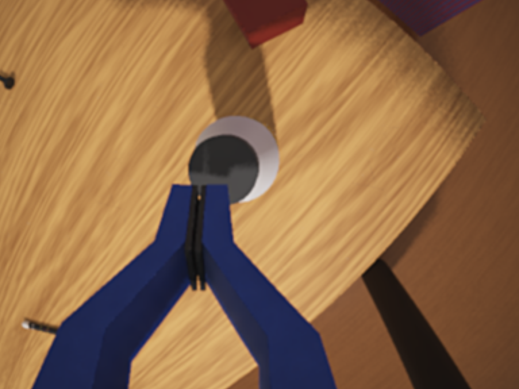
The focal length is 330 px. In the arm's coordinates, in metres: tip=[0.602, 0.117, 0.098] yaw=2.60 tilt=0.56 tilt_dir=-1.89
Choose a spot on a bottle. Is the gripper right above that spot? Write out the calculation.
Bottle: pixel (235, 157)
Going straight down, the gripper lands at: (215, 192)
Offset right in the picture ≈ 0.009 m
Offset up in the picture ≈ 0.015 m
Picture right, in the arm's axes = (cos(yaw), sin(yaw)) = (cos(2.60), sin(2.60)) = (-0.857, 0.516)
Picture up, in the arm's axes = (-sin(yaw), cos(yaw)) = (-0.516, -0.857)
Move = offset right × picture right + offset up × picture up = 0.009 × (-0.857, 0.516) + 0.015 × (-0.516, -0.857) = (-0.015, -0.008) m
Goal = tip + move = (0.602, 0.117) + (-0.015, -0.008) = (0.587, 0.109) m
Distance to move = √((-0.015)² + (-0.008)²) = 0.017 m
Lined up (within 0.02 m)? 0.017 < 0.02, so yes
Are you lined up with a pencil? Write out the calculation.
Pencil: pixel (39, 327)
Going straight down, the gripper lands at: (215, 192)
Offset right in the picture ≈ -0.263 m
Offset up in the picture ≈ -0.220 m
Picture right, in the arm's axes = (cos(yaw), sin(yaw)) = (cos(2.60), sin(2.60)) = (-0.857, 0.516)
Picture up, in the arm's axes = (-sin(yaw), cos(yaw)) = (-0.516, -0.857)
Move = offset right × picture right + offset up × picture up = -0.263 × (-0.857, 0.516) + (-0.220) × (-0.516, -0.857) = (0.339, 0.053) m
Goal = tip + move = (0.602, 0.117) + (0.339, 0.053) = (0.941, 0.170) m
Distance to move = √(0.339² + 0.053²) = 0.343 m
Lined up (within 0.02 m)? 0.343 ≥ 0.02, so no
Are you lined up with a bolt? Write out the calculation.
Bolt: pixel (8, 81)
Going straight down, the gripper lands at: (215, 192)
Offset right in the picture ≈ -0.257 m
Offset up in the picture ≈ 0.084 m
Picture right, in the arm's axes = (cos(yaw), sin(yaw)) = (cos(2.60), sin(2.60)) = (-0.857, 0.516)
Picture up, in the arm's axes = (-sin(yaw), cos(yaw)) = (-0.516, -0.857)
Move = offset right × picture right + offset up × picture up = -0.257 × (-0.857, 0.516) + 0.084 × (-0.516, -0.857) = (0.177, -0.205) m
Goal = tip + move = (0.602, 0.117) + (0.177, -0.205) = (0.779, -0.088) m
Distance to move = √(0.177² + (-0.205)²) = 0.271 m
Lined up (within 0.02 m)? 0.271 ≥ 0.02, so no
